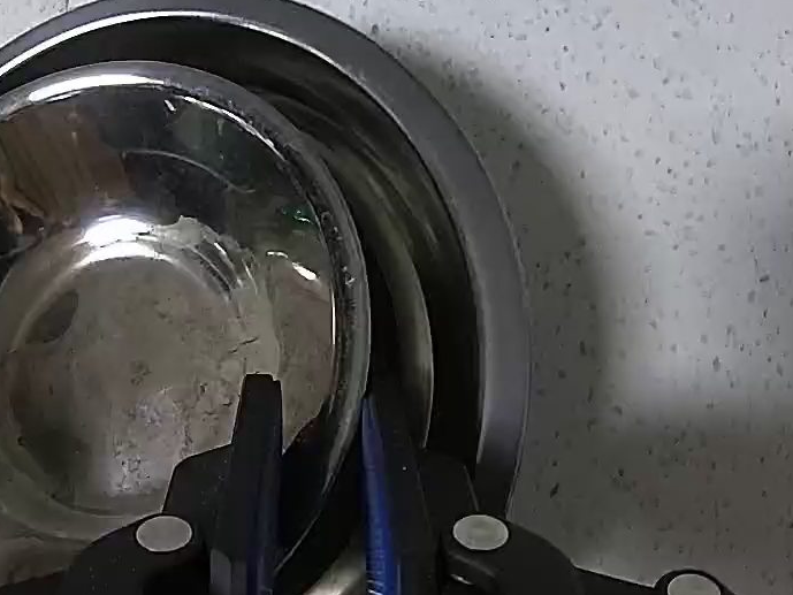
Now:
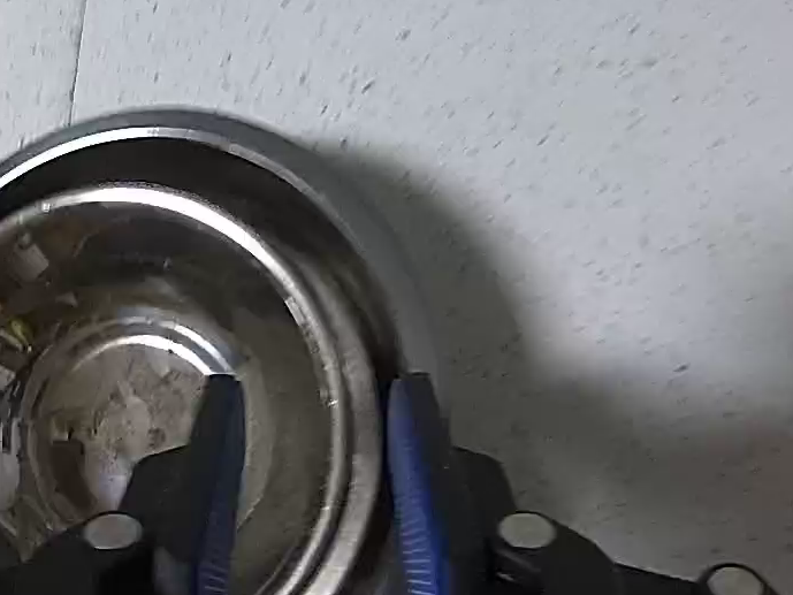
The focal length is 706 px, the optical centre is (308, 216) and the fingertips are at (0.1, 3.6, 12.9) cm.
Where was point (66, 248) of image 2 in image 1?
[57, 148]
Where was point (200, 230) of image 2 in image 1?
[212, 123]
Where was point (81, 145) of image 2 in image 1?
[77, 33]
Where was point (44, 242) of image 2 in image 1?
[33, 141]
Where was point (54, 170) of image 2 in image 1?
[47, 60]
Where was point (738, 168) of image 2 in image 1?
out of view
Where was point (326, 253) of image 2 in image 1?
[361, 144]
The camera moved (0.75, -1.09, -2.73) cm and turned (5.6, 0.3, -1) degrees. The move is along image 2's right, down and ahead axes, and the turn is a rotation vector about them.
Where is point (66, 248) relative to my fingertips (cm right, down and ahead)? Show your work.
Match in image 1: (57, 148)
Lens distortion: too large to triangulate
Depth ≈ 20.7 cm
Right of the camera ≈ -7.4 cm
Down from the camera ≈ 1.0 cm
Offset = (right, down, depth) - fingertips = (-7.4, 1.0, 20.7) - (0.1, 3.6, 12.9) = (-7.5, -2.6, 7.8) cm
Between the fingers? no
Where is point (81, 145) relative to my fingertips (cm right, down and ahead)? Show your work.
Match in image 1: (77, 33)
Lens distortion: too large to triangulate
Depth ≈ 20.2 cm
Right of the camera ≈ -6.8 cm
Down from the camera ≈ -2.1 cm
Offset = (right, down, depth) - fingertips = (-6.8, -2.1, 20.2) - (0.1, 3.6, 12.9) = (-6.9, -5.7, 7.3) cm
Between the fingers? no
